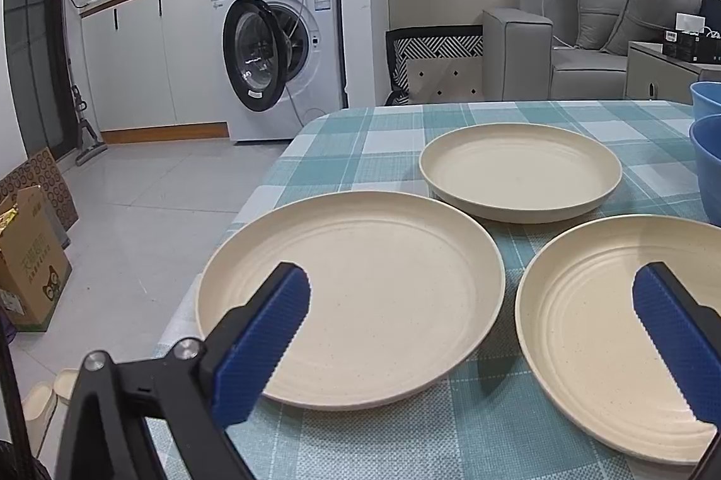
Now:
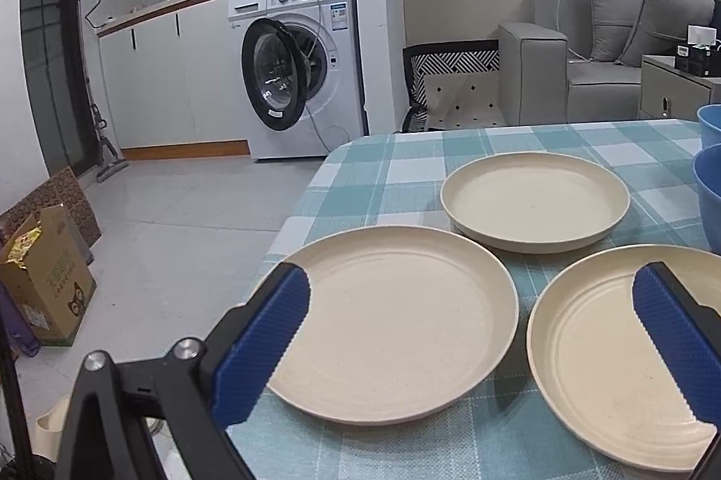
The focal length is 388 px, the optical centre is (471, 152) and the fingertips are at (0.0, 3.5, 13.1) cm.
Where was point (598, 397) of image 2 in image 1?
[596, 380]
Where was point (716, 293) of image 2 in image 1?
[720, 270]
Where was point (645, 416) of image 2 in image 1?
[650, 401]
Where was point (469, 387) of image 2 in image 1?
[448, 368]
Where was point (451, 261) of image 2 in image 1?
[430, 230]
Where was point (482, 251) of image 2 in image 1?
[464, 218]
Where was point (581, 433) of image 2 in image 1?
[580, 419]
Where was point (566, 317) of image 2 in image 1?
[557, 291]
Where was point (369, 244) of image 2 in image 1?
[340, 211]
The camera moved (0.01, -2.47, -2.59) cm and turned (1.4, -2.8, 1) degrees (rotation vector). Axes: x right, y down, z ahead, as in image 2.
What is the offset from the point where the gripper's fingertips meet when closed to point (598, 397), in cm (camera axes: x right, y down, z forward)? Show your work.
Same point in image 1: (596, 380)
Lens distortion: too large to triangulate
Depth by eye ≈ 19.0 cm
Right of the camera ≈ 7.6 cm
Down from the camera ≈ 14.8 cm
Offset = (right, down, depth) − fingertips = (7.6, 14.8, 19.0) − (0.0, 3.5, 13.1) = (7.6, 11.3, 5.9) cm
Between the fingers? no
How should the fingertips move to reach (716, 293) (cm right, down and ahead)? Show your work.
Same point in image 1: (720, 270)
Lens distortion: too large to triangulate
Depth by eye ≈ 24.7 cm
Right of the camera ≈ 19.4 cm
Down from the camera ≈ 11.2 cm
Offset = (right, down, depth) − fingertips = (19.4, 11.2, 24.7) − (0.0, 3.5, 13.1) = (19.4, 7.7, 11.6) cm
Between the fingers? no
